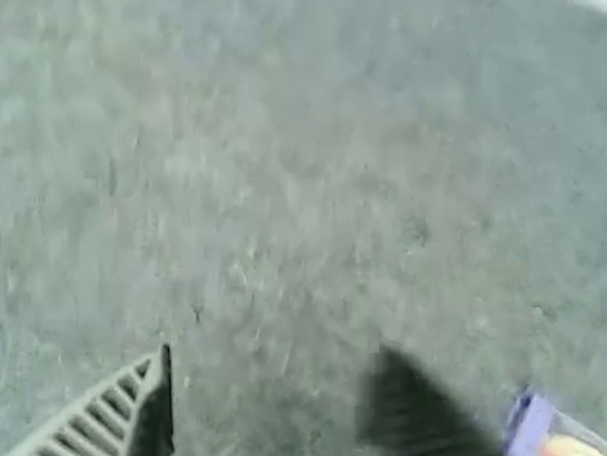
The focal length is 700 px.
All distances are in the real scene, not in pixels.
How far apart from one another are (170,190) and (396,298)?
11.2 centimetres

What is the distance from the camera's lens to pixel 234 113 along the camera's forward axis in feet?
1.054

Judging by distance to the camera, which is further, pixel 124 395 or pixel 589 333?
pixel 589 333

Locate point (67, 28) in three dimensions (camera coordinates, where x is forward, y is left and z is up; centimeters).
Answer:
(30.5, 10.5, 8.9)

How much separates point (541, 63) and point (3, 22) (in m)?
0.279

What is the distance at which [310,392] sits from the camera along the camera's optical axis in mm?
289

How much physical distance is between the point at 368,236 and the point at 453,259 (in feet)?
0.143

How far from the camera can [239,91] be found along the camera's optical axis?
12.85 inches

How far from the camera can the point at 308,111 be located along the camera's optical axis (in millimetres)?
337

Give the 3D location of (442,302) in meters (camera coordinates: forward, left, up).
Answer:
(0.328, -0.063, -0.034)

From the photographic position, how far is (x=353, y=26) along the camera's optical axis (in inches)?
14.34

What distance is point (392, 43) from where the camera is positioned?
370 millimetres

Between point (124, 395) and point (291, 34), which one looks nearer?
point (124, 395)

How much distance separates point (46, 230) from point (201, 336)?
7.5cm

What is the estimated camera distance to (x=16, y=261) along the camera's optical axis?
0.853 ft

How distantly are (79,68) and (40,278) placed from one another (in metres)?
0.097

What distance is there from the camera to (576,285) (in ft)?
1.187

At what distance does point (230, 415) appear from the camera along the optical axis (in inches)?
10.71

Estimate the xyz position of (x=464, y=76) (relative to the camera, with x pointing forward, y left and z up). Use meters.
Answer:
(0.380, -0.082, 0.078)

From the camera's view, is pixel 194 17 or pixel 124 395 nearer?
pixel 124 395

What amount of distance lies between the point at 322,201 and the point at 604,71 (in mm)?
199
